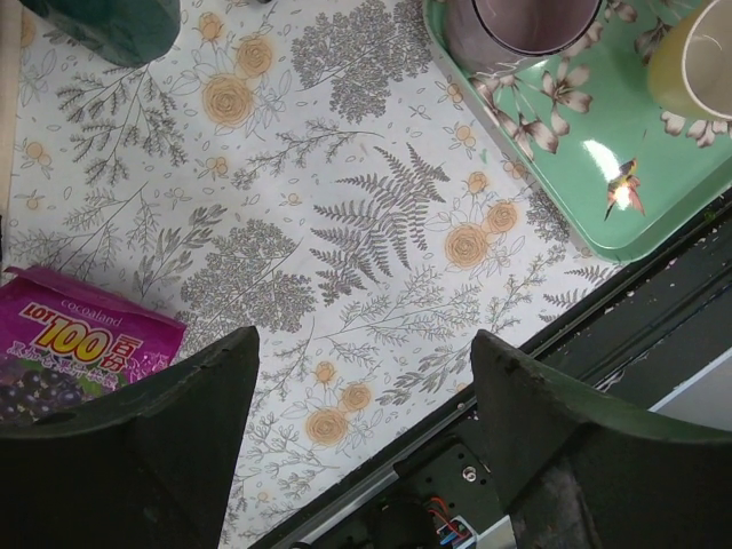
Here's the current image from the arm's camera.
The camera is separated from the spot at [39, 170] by 14.0 in.
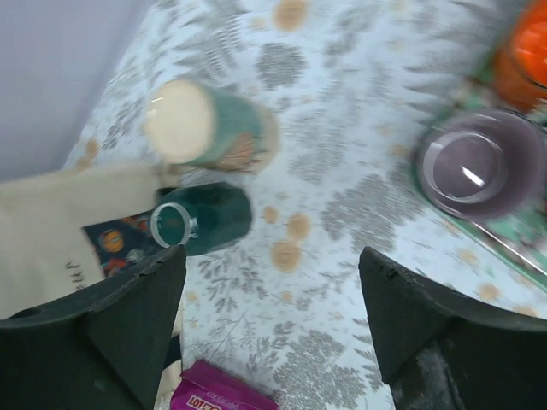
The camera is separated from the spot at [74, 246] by 12.1 in.
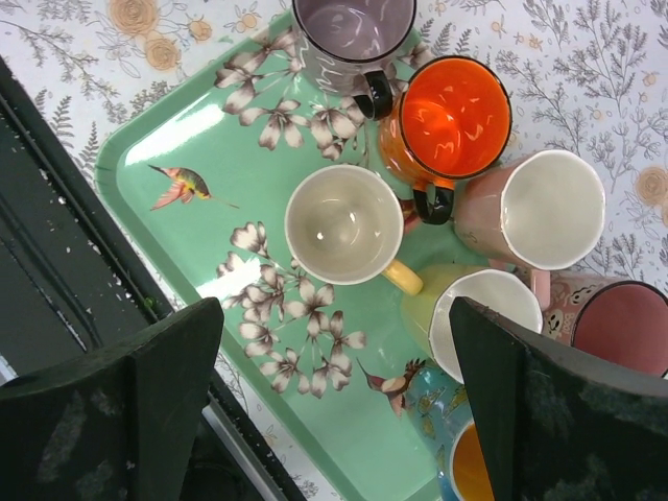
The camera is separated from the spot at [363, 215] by 14.4 in.
